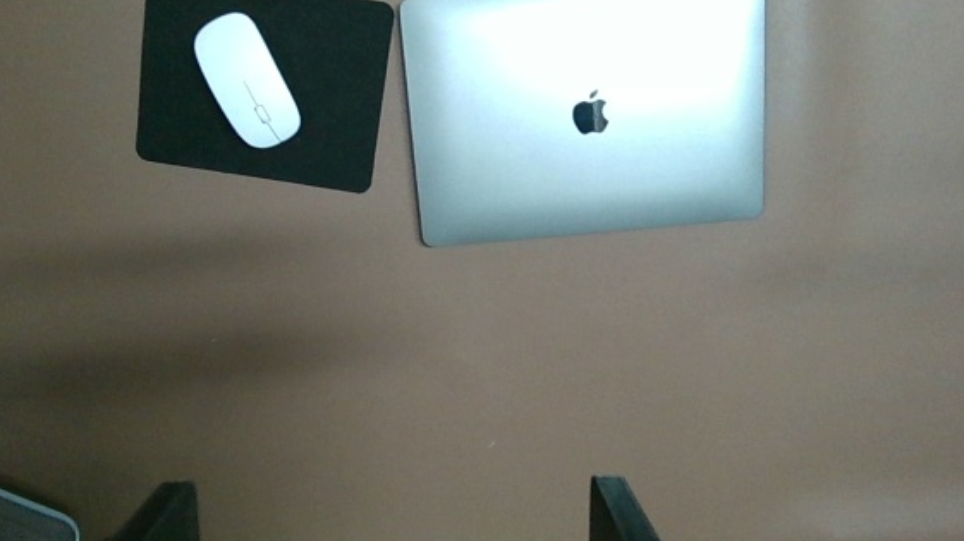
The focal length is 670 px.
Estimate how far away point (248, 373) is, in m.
0.62
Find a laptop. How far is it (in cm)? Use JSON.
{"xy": [586, 109], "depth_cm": 56.4}
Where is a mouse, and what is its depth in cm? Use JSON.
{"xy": [246, 81], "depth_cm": 54.2}
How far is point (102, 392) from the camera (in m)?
0.62
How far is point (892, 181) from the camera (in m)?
0.58
